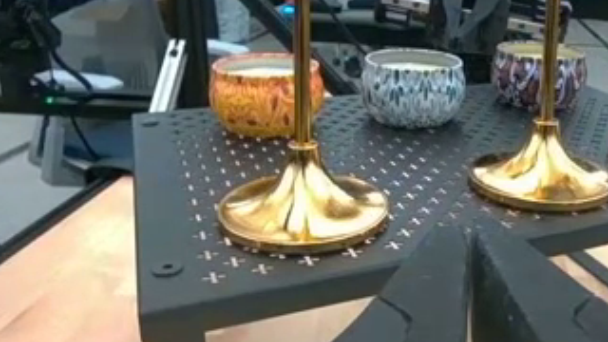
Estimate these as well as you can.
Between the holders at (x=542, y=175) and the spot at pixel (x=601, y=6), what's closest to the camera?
The holders at (x=542, y=175), it seems.

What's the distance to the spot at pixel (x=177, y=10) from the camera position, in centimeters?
Looks like 77.4 cm.

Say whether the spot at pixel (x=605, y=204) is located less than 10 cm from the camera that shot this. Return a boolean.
False

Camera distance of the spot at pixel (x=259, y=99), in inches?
Maybe 13.0 in.

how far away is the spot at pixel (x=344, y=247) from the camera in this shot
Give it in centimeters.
It's roughly 22.6 cm from the lens.

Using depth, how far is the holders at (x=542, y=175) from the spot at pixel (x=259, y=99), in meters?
My estimate is 0.151 m.

